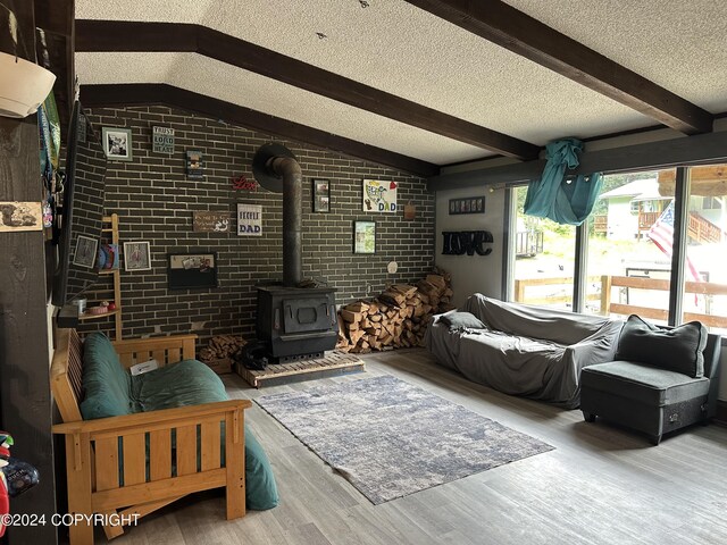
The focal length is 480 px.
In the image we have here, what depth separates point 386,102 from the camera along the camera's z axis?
4121mm

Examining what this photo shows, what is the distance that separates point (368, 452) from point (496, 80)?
9.18 ft

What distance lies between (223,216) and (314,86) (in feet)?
6.50

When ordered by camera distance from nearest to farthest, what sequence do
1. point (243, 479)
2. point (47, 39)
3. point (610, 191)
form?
point (47, 39) < point (243, 479) < point (610, 191)

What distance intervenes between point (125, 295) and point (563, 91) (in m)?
4.34

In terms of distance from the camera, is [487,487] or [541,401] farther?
[541,401]

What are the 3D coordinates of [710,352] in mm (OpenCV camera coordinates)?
(2634, 608, 3674)

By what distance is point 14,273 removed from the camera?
181 cm

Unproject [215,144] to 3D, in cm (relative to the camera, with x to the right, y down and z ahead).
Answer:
(-157, -135, 512)

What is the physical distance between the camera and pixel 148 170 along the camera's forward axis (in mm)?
4840

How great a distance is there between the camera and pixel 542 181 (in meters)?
4.93

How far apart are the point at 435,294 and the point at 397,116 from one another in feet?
9.03

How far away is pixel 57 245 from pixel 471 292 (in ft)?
15.6

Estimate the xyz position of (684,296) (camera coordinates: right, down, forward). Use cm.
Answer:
(269, 20, 405)

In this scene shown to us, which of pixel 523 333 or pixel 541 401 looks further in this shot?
pixel 523 333

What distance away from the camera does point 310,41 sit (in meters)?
3.32

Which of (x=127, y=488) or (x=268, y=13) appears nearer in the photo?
(x=127, y=488)

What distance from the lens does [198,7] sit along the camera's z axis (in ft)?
10.3

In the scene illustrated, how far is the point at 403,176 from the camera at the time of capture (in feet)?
21.0

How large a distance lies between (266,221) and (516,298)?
9.84 ft

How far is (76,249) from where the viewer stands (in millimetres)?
2189

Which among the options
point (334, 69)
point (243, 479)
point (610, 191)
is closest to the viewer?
point (243, 479)

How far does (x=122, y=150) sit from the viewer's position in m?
4.71
